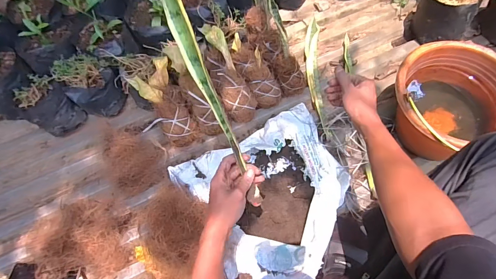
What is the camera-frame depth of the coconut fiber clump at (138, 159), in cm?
79.8
